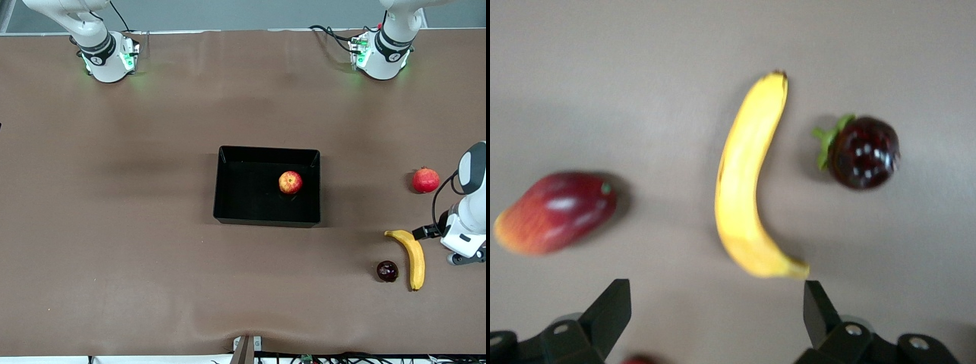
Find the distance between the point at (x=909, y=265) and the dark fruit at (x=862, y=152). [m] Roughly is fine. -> About 0.14 metres.
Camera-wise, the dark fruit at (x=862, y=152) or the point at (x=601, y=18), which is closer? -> The dark fruit at (x=862, y=152).
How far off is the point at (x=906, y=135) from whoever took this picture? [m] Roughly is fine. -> About 0.27 metres.
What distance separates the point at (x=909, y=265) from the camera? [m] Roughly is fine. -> About 0.29 metres.
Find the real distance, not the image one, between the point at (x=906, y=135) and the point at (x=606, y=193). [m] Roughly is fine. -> About 0.28 metres.
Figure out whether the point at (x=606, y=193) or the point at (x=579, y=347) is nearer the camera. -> The point at (x=579, y=347).
